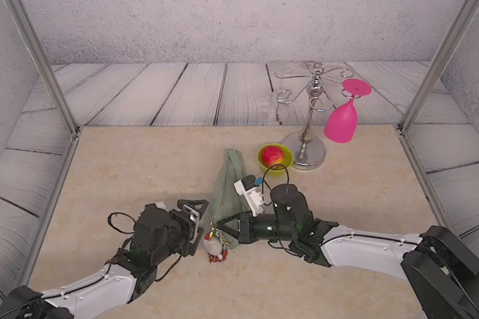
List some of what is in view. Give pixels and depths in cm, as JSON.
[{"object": "silver glass rack stand", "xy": [306, 150], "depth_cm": 114.8}, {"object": "green bowl", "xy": [275, 159], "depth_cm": 106.6}, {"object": "red apple", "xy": [273, 157], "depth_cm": 106.7}, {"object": "pink wine glass", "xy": [340, 126], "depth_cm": 99.2}]
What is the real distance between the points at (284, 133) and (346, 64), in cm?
29.5
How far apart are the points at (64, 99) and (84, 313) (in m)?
0.847
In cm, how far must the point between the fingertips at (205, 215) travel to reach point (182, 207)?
10.0
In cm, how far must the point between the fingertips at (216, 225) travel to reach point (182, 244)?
10.1
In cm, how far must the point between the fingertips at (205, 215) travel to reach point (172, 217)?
10.8
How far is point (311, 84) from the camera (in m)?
0.949
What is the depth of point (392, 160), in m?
1.141
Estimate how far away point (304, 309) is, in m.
0.842
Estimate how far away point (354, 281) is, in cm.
88.6
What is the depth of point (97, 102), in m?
1.197
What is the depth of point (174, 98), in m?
1.179
